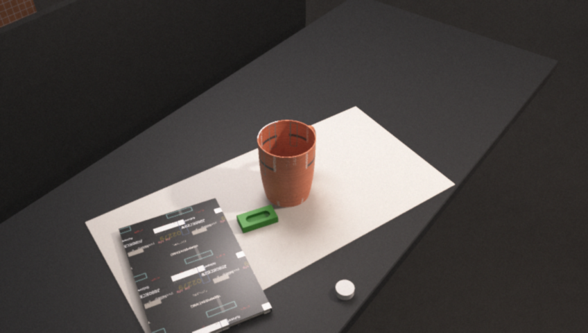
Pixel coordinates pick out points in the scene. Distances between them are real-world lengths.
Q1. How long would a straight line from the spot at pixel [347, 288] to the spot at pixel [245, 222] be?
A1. 7.9 inches.

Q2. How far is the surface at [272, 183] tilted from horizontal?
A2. 86°.

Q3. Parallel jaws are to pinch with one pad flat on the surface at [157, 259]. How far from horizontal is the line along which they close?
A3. 90°.

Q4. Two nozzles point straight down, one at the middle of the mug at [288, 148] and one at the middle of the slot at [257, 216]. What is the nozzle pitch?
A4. 3.4 inches.

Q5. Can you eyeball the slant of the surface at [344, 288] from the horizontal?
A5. 0°.

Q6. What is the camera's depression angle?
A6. 42°.

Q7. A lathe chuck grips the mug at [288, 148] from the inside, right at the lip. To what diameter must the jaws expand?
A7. 3.6 inches.

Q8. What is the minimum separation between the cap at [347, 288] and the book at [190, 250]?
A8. 3.8 inches.

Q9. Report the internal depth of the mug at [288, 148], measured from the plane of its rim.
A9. 4.6 inches.

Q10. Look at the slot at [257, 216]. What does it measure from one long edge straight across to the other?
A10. 0.6 inches.

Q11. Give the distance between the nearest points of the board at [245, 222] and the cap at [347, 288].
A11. 6.1 inches.

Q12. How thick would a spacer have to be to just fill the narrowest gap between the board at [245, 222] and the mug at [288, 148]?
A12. 0.4 inches.

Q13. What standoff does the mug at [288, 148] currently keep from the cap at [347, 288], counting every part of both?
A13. 6.7 inches.

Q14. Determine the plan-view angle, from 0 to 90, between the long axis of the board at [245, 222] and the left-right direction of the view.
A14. 24°.

